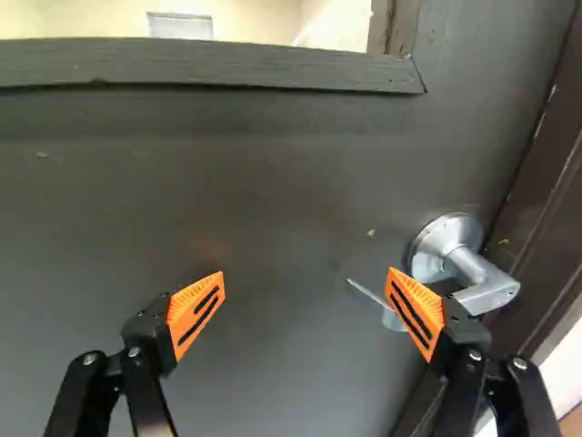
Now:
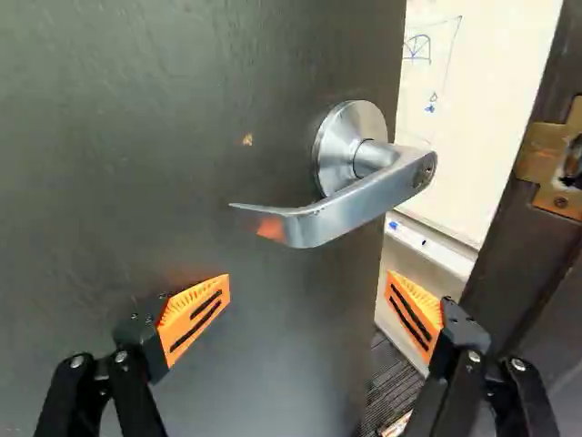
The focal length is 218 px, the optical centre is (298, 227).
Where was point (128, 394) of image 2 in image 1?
on the gripper
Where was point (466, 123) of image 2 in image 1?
hidden
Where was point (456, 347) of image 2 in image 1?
on the gripper
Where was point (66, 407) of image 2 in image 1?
on the gripper
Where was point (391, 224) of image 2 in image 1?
hidden
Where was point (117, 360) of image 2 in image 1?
on the gripper
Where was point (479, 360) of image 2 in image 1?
on the gripper
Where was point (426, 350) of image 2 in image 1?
on the gripper
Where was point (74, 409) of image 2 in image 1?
on the gripper
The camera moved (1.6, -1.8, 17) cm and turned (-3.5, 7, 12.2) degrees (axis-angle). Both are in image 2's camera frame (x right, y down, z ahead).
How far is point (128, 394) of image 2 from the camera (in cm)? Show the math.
Match in image 1: it moves with the camera, so can't triangulate
Depth by eye ≈ 8.7 cm
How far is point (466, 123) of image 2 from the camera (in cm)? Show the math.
Match in image 1: hidden, so can't triangulate
Depth by eye ≈ 44.8 cm
